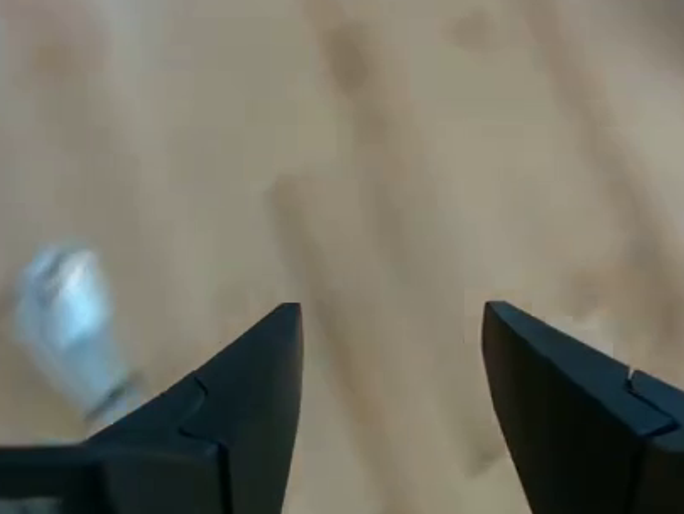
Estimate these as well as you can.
**Question:** Please compute the straight-line distance between the point at (x=411, y=225) and the pale connector @ (x=70, y=327).
**Answer:** The estimated distance from the pale connector @ (x=70, y=327) to the point at (x=411, y=225) is 6.0in.

**Question:** How far is the pale connector @ (x=70, y=327) from where the picture was taken?
**Answer:** From the viewpoint of this photo, the pale connector @ (x=70, y=327) is 8.7in away.

**Question:** What is the depth value of the point at (x=152, y=394)?
**Answer:** The picture puts the point at (x=152, y=394) at a depth of 9.2in.

**Question:** The point at (x=499, y=164) — depth?
**Answer:** The point at (x=499, y=164) lies at roughly 10.5in from the camera.

**Question:** What's the camera depth reading for the point at (x=411, y=225)?
**Answer:** The picture puts the point at (x=411, y=225) at a depth of 10.2in.

**Question:** Determine whether the point at (x=294, y=328) or the point at (x=576, y=124) is closer to the camera.
**Answer:** From the camera's viewpoint, the closer of the point at (x=294, y=328) and the point at (x=576, y=124) is the point at (x=294, y=328).

**Question:** Camera-to-point at (x=424, y=484) range?
**Answer:** The range from the camera to the point at (x=424, y=484) is 9.8in.

